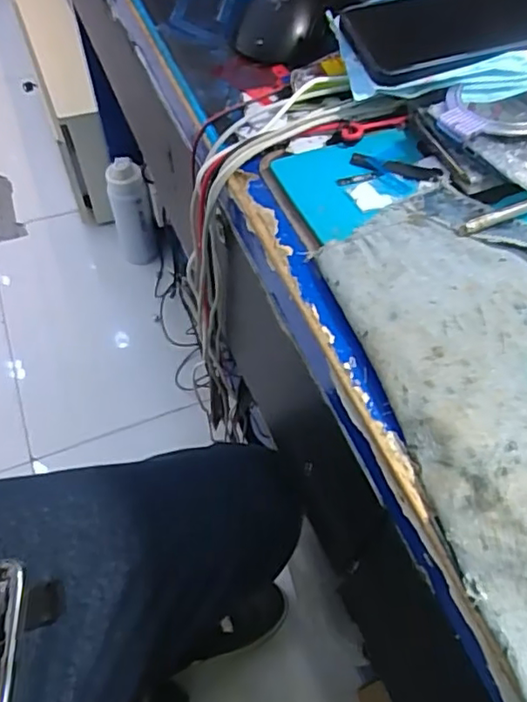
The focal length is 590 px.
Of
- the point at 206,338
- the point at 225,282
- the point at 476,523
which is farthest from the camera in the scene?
the point at 206,338

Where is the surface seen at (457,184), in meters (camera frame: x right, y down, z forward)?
(0.126, -0.108, 0.367)

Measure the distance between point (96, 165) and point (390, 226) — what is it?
1.121 m

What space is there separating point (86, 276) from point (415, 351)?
1285mm

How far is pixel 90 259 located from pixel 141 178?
0.348 meters

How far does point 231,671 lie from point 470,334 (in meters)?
0.824

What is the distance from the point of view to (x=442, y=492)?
26.5 centimetres

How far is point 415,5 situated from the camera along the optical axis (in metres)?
0.410

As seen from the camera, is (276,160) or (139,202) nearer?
(276,160)

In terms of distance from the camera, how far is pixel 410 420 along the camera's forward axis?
0.933 feet

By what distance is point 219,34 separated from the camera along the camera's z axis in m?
0.477

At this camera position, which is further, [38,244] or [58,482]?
[38,244]

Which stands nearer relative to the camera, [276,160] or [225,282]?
[276,160]

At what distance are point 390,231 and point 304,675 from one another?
2.740ft

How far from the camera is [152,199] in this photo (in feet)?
4.003

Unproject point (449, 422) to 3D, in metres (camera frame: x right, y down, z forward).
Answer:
(0.089, 0.034, 0.279)

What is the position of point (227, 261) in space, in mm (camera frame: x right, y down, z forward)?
(-28, -71, 461)

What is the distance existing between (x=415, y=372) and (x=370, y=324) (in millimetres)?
36

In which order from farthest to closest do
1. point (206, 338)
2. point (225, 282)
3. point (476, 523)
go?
point (206, 338)
point (225, 282)
point (476, 523)

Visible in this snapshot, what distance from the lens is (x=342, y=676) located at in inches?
37.39

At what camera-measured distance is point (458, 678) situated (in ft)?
1.294

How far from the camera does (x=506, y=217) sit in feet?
1.156

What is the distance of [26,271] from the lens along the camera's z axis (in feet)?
4.796
